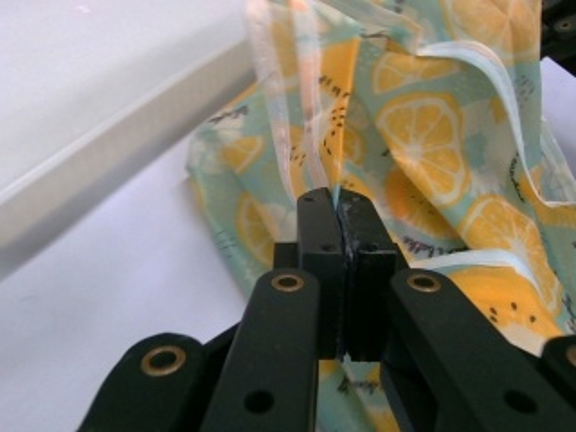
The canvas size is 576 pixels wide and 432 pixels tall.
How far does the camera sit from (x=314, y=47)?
0.518 ft

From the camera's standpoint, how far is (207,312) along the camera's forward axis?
19.3cm

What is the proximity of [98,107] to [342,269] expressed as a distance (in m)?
0.201

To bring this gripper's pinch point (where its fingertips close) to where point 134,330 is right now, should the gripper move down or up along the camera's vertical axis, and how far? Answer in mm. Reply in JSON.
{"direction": "down", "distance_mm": 46}

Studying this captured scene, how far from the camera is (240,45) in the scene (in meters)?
0.235

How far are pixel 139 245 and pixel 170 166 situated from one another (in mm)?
51

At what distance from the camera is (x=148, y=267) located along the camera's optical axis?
0.637ft

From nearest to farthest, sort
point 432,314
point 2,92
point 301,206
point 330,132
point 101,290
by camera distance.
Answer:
point 432,314 < point 301,206 < point 330,132 < point 101,290 < point 2,92

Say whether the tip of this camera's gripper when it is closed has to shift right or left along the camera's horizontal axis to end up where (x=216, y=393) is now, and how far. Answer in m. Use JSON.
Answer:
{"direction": "left", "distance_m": 0.021}

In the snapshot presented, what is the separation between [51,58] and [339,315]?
9.43 inches

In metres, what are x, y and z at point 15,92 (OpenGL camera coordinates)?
(-0.149, 0.068, -0.212)

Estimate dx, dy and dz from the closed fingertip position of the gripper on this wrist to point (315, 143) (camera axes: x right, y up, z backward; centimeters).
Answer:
(-0.1, 3.4, -3.4)

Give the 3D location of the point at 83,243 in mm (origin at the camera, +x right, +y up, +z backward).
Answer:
(-99, -14, -189)

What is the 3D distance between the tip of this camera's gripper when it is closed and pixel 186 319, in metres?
0.106

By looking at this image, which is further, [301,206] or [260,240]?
[260,240]

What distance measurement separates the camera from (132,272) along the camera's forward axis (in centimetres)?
19.0

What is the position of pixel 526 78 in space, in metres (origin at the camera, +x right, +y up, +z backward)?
(0.119, 0.069, -0.192)

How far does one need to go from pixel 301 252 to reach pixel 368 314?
20 millimetres

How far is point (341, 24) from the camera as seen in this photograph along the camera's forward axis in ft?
0.533

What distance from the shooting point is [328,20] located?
0.162m

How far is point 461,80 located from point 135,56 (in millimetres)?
198

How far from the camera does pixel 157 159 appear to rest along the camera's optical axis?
0.730ft

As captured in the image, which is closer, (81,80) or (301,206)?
(301,206)

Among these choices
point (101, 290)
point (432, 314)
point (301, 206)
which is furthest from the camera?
point (101, 290)

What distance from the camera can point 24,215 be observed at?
0.168 m

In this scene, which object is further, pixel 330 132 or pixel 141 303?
pixel 141 303

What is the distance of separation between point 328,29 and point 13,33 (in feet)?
0.638
